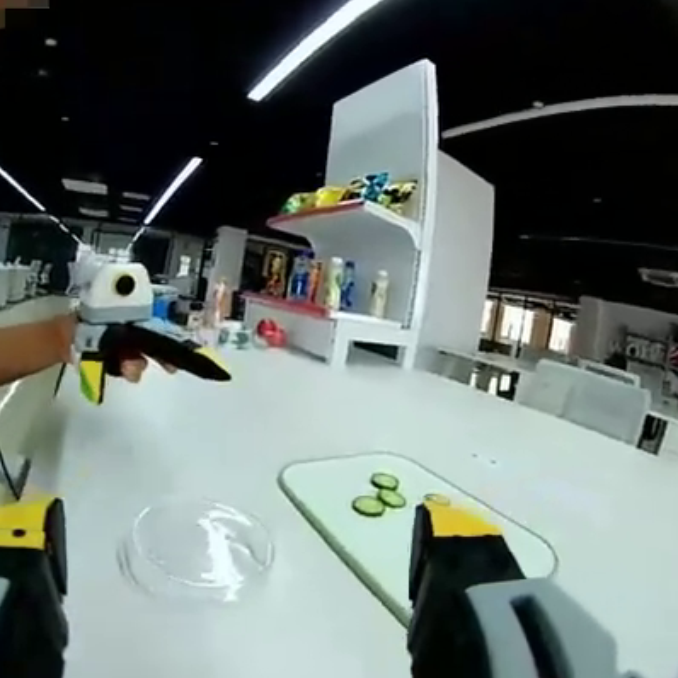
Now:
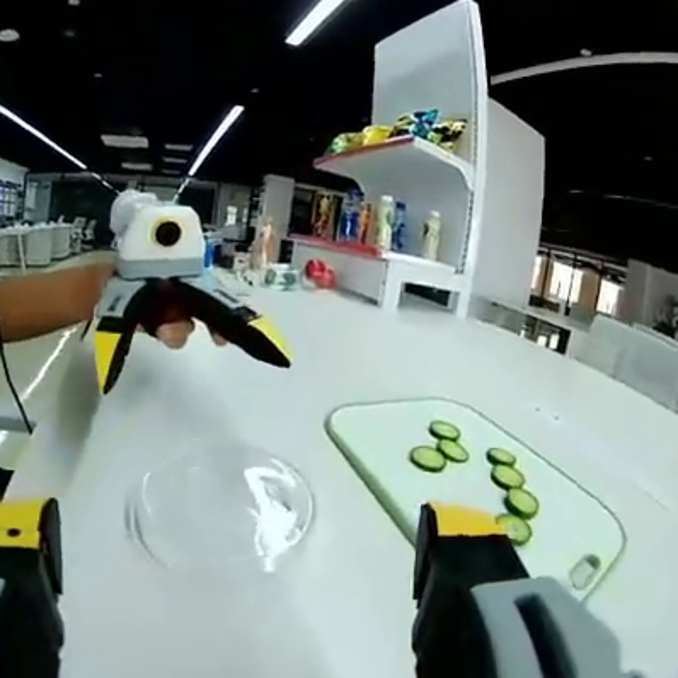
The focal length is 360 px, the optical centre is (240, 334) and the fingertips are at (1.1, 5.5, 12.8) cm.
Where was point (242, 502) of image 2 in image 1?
[209, 544]
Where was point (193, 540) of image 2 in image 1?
[171, 574]
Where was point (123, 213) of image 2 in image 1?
[87, 271]
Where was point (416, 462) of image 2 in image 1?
[358, 509]
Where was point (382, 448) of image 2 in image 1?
[328, 499]
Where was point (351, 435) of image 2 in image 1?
[301, 488]
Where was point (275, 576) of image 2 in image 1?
[240, 608]
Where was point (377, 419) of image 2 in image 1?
[324, 474]
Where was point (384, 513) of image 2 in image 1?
[332, 553]
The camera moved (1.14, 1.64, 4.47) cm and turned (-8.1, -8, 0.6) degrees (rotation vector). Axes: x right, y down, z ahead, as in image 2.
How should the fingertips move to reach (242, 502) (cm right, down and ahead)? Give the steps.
Same point in image 1: (209, 544)
Lens distortion: too large to triangulate
Estimated depth: about 20.9 cm
Right of the camera: about 0.1 cm
Down from the camera: about 10.6 cm
From the fingertips = (right, down, depth) - fingertips = (0.1, 10.6, 20.9) - (1.1, 5.5, 12.8) = (-1.0, 5.1, 8.1) cm
Between the fingers? no
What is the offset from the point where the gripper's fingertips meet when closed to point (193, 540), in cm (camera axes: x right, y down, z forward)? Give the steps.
Same point in image 1: (171, 574)
Lens distortion: too large to triangulate
Estimated depth: about 17.3 cm
Right of the camera: about -2.6 cm
Down from the camera: about 11.3 cm
From the fingertips = (right, down, depth) - fingertips = (-2.6, 11.3, 17.3) - (1.1, 5.5, 12.8) = (-3.7, 5.8, 4.5) cm
Between the fingers? no
